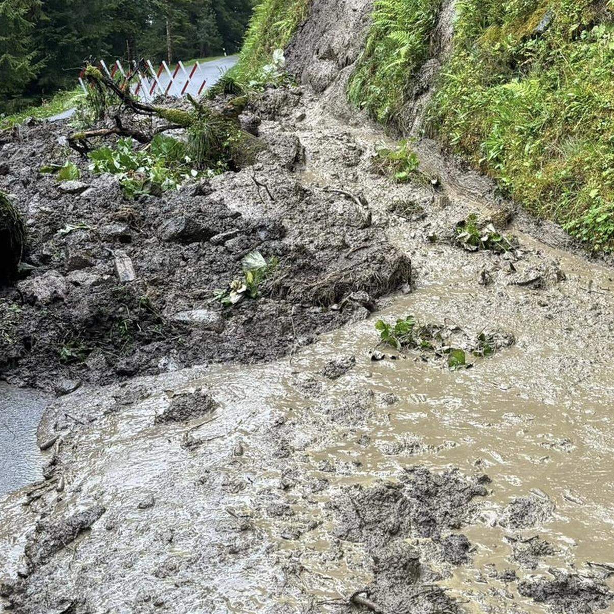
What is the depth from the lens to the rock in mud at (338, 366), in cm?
527.3
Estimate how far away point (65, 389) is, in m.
5.207
